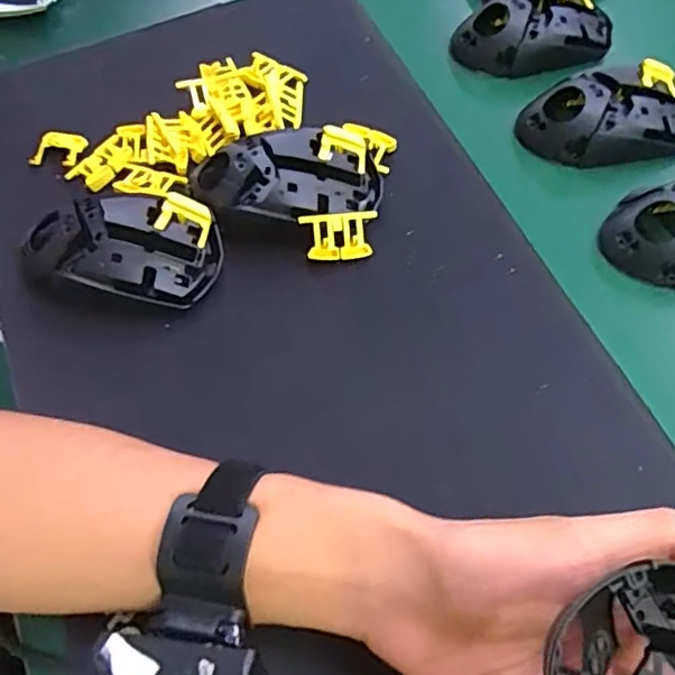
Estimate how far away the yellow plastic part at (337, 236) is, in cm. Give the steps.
Edge pixels: (297, 222), (377, 216)
Actual size ≈ 4.7 cm
Size in pixels = √((377 - 297)² + (222 - 216)²) = 80 px
Focal length ≈ 650 px
Depth = focal length · actual size / size in pixels = 650 · 4.7 / 80 = 38.2 cm
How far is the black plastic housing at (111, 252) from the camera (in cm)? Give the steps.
Edge pixels: (31, 229), (220, 271)
Actual size ≈ 11.0 cm
Size in pixels = √((220 - 31)² + (271 - 229)²) = 194 px
Depth = focal length · actual size / size in pixels = 650 · 11.0 / 194 = 36.9 cm
